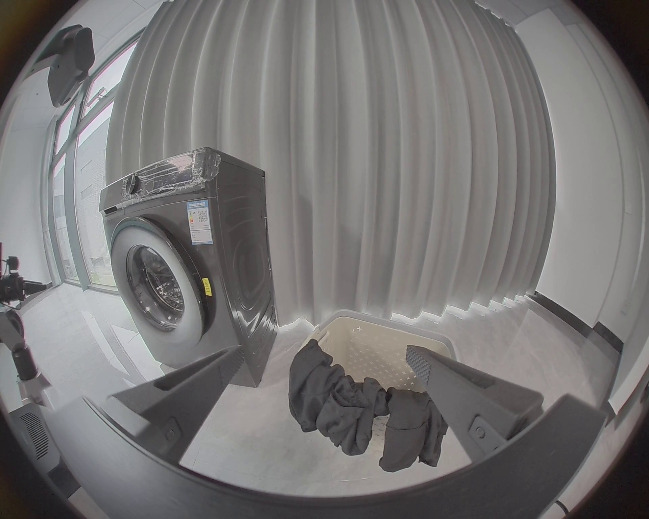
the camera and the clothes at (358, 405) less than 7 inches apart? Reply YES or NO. NO
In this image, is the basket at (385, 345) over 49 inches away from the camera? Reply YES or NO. NO
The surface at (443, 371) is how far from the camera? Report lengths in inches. 2.6
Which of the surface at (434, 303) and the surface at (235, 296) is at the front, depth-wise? surface at (235, 296)
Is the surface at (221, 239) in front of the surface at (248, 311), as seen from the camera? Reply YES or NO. YES
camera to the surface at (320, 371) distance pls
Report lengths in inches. 13.2
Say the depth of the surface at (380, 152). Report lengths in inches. 29.0
